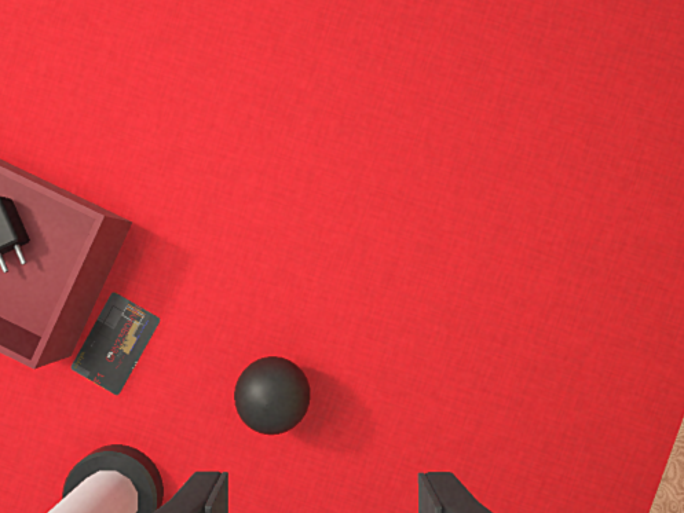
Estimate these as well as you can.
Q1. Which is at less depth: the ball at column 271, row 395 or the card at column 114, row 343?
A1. the ball

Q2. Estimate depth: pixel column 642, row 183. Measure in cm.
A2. 45 centimeters

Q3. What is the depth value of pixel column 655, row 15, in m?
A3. 0.45 meters

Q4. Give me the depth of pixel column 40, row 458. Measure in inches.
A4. 17 inches

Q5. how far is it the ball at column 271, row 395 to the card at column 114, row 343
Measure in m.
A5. 0.17 meters

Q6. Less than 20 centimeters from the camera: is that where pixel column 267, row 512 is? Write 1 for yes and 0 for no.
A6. 0

